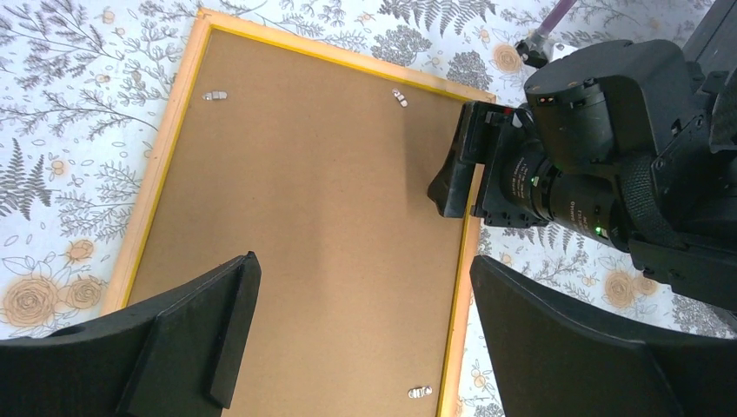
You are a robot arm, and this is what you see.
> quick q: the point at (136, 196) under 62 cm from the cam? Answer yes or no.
yes
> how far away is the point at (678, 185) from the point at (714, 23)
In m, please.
approx 0.249 m
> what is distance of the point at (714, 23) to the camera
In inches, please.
Approximately 12.9 in.
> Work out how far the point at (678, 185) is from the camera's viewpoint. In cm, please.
Approximately 19.1 cm.
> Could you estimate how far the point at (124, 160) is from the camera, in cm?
It's about 35.8 cm away.
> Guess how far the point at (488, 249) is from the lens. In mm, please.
Depth: 420 mm.
